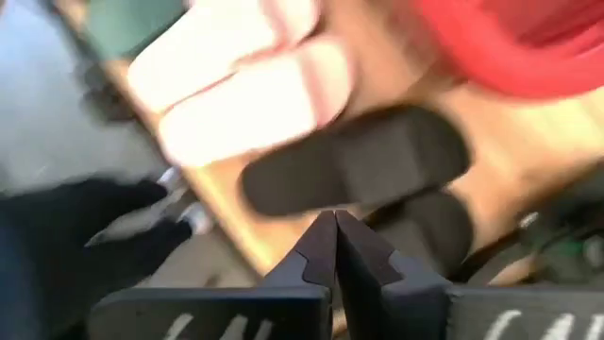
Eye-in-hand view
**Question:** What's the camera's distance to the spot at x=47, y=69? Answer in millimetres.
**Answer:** 1433 millimetres

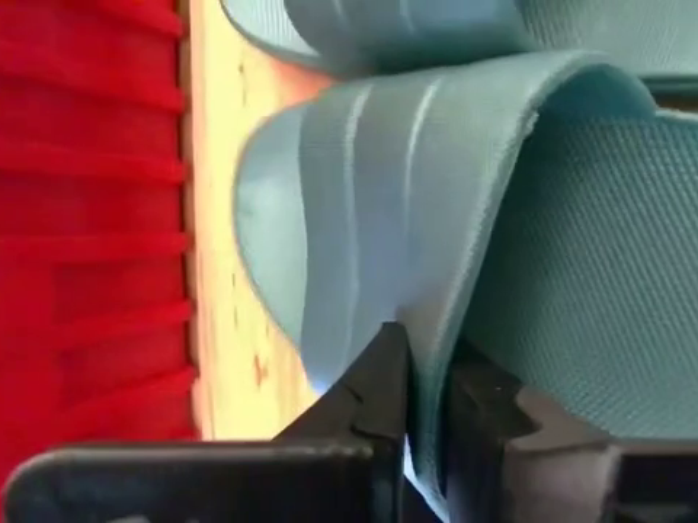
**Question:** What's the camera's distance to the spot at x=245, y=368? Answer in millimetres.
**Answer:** 212 millimetres

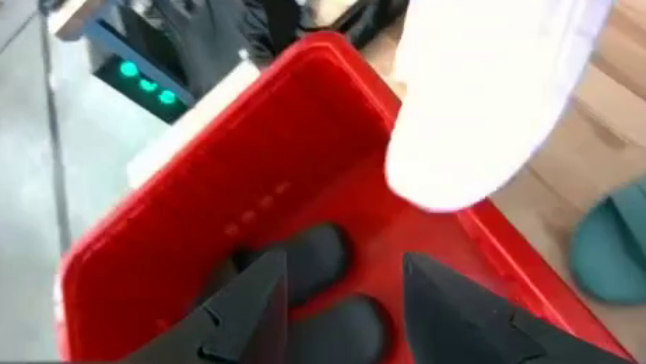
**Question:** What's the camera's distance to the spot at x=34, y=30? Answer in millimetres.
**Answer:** 4185 millimetres

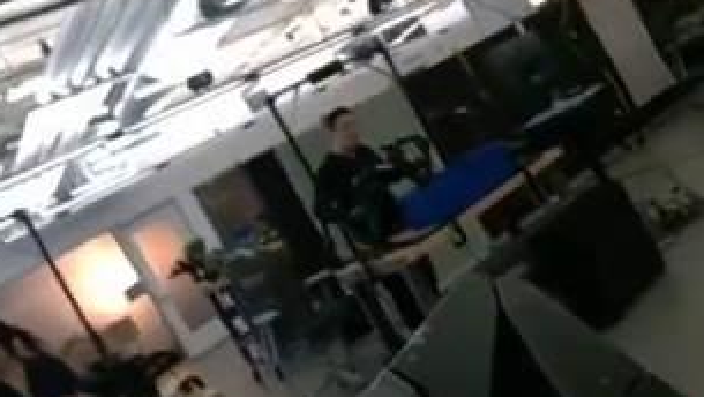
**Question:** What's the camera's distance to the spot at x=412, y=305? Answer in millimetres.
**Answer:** 4078 millimetres

